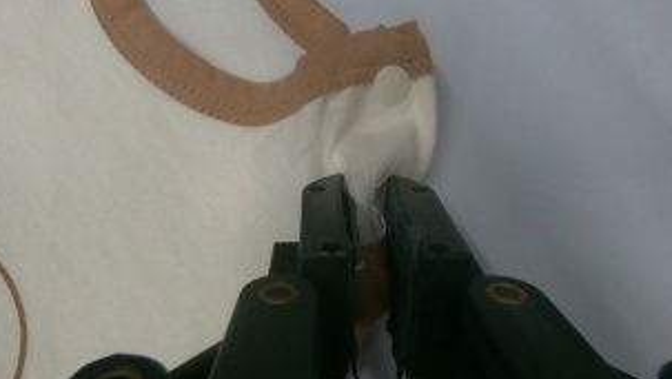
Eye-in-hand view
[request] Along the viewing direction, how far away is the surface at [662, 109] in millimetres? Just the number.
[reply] 120
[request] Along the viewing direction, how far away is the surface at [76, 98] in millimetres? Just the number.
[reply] 120
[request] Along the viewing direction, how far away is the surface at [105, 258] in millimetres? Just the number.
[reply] 108
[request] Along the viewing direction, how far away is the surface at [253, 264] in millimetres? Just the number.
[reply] 108
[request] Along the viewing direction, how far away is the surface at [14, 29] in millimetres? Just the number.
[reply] 126
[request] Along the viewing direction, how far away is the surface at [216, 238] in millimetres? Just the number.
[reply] 110
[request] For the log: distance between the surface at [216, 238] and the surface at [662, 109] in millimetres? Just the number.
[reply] 112
